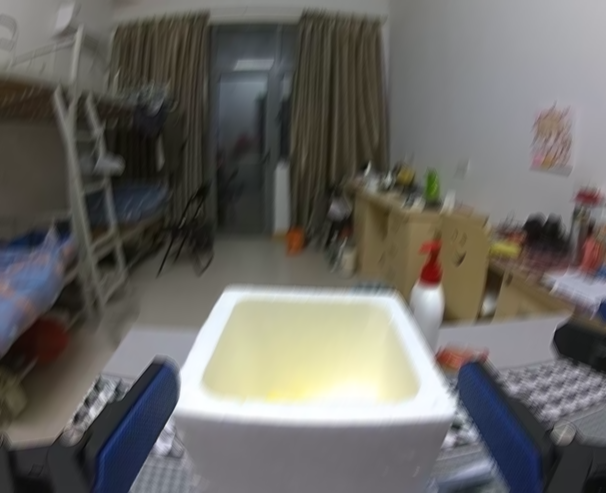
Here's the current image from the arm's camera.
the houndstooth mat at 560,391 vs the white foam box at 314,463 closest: white foam box
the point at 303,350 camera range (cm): 32
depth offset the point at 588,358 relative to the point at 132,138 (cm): -327
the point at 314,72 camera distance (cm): 339
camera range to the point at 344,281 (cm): 269
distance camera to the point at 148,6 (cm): 295
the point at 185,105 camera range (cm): 334
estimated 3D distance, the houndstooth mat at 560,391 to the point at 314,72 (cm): 372
